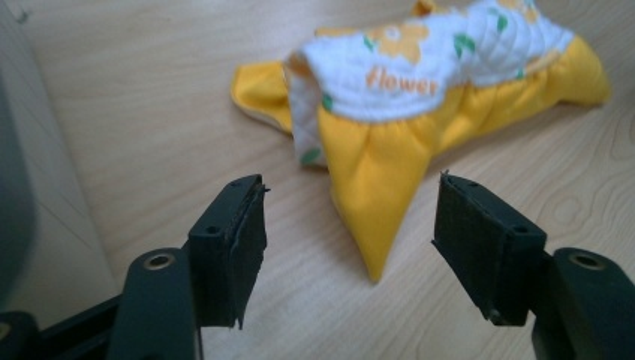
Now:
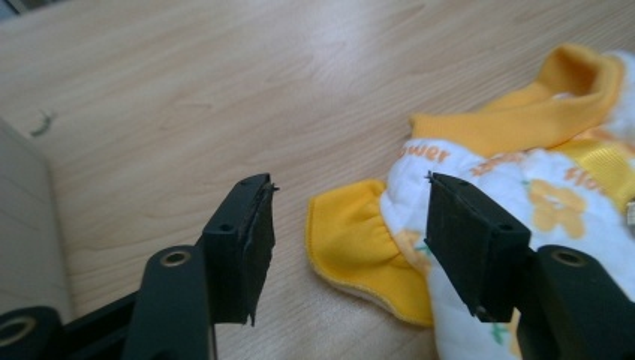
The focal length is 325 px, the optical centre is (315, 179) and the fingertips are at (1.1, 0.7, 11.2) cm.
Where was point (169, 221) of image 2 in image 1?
[137, 86]
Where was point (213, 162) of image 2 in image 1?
[171, 53]
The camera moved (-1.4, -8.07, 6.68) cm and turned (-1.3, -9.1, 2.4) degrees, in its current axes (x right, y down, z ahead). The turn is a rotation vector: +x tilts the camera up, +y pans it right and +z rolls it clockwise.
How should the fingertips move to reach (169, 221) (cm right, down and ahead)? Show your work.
Same point in image 1: (137, 86)
Lens distortion: small
Corrected for the turn = (137, 86) rotated by (1.3, 9.1, -2.4) degrees = (195, 91)
Parallax in y = 91 - 221 = -130 px
Pixels from centre = 91 - 179 = -88 px
Depth = (focal length * move down - pixels from centre * move ahead) / parallax = (325 * (-8.07) - (-88) * 6.68) / (-130) = (-2622.75 - (-587.84)) / (-130) = -2034.91 / (-130) = 15.7 cm
Right of the camera = (x - centre x) * depth / focal length = (169 - 315) * 15.7 / 325 = -7.1 cm
Down from the camera = (y - centre y) * depth / focal length = (221 - 179) * 15.7 / 325 = 2.0 cm
From the fingertips = (right, down, depth) - fingertips = (-7.1, 2.0, 15.7) - (1.1, 0.7, 11.2) = (-8.2, 1.3, 4.5) cm
Between the fingers? no
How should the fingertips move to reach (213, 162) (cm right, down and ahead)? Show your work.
Same point in image 1: (171, 53)
Lens distortion: small
Corrected for the turn = (171, 53) rotated by (1.3, 9.1, -2.4) degrees = (223, 57)
Parallax in y = 57 - 162 = -105 px
Pixels from centre = 57 - 179 = -122 px
Depth = (focal length * move down - pixels from centre * move ahead) / parallax = (325 * (-8.07) - (-122) * 6.68) / (-105) = (-2622.75 - (-814.96)) / (-105) = -1807.79 / (-105) = 17.2 cm
Right of the camera = (x - centre x) * depth / focal length = (213 - 315) * 17.2 / 325 = -5.4 cm
Down from the camera = (y - centre y) * depth / focal length = (162 - 179) * 17.2 / 325 = -0.9 cm
From the fingertips = (right, down, depth) - fingertips = (-5.4, -0.9, 17.2) - (1.1, 0.7, 11.2) = (-6.5, -1.6, 6.0) cm
Between the fingers? no
